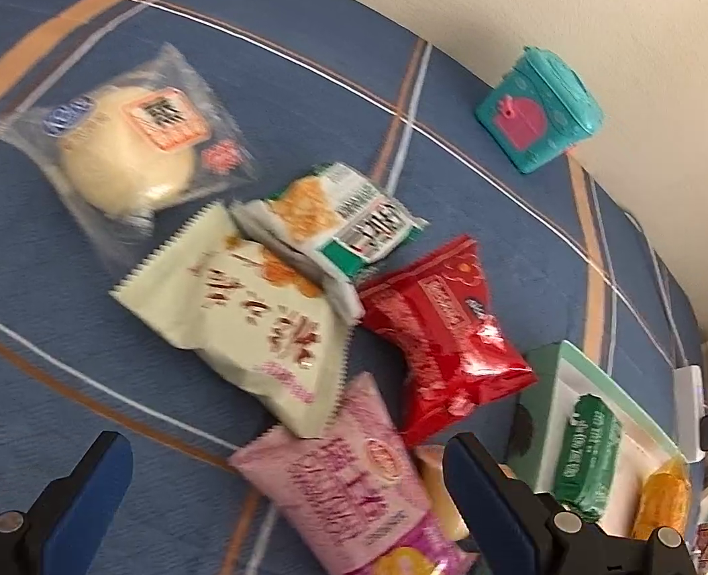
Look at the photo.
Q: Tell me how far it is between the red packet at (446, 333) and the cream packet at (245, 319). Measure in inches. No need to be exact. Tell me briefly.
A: 3in or so.
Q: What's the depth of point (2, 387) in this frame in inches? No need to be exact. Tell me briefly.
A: 4in.
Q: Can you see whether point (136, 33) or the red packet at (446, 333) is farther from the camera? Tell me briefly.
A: Point (136, 33) lies farther out.
